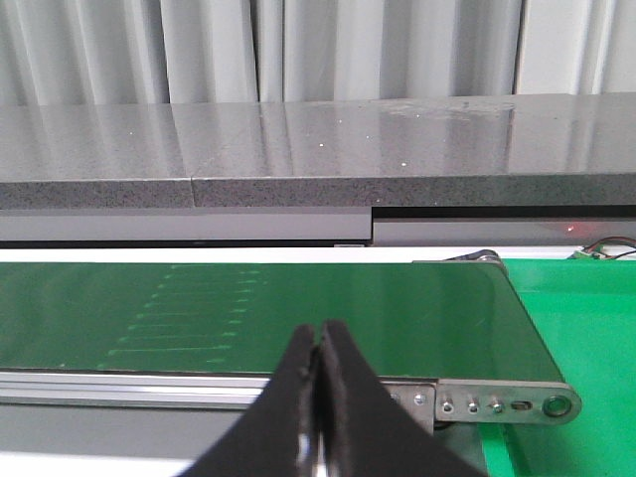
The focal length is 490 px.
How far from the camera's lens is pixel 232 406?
31.3 cm

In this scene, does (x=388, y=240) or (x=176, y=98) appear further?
(x=176, y=98)

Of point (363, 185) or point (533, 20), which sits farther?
point (533, 20)

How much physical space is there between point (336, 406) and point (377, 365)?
0.237m

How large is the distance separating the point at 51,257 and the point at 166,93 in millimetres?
693

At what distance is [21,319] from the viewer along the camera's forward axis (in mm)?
373

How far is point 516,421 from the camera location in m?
0.289

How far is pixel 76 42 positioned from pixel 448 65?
86.2cm

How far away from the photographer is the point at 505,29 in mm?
1075

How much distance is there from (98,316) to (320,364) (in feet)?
1.073

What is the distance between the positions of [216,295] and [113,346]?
85mm

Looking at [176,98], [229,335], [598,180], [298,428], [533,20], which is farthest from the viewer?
[176,98]

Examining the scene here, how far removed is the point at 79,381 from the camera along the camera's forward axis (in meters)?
0.315

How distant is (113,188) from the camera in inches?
23.94

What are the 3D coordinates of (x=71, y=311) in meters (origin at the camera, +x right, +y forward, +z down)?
(-0.188, 0.381, 0.065)

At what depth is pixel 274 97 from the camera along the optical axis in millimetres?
1158

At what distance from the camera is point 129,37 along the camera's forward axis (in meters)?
1.133

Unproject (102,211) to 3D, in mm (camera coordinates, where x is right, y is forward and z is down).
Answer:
(-273, 635, -20)

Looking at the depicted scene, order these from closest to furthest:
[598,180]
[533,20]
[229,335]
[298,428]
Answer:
[298,428] → [229,335] → [598,180] → [533,20]

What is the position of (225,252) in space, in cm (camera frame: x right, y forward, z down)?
(-11.5, 62.7, 3.3)

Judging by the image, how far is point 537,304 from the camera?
480mm

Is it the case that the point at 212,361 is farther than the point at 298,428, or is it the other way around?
the point at 212,361

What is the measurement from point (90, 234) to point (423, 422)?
518mm
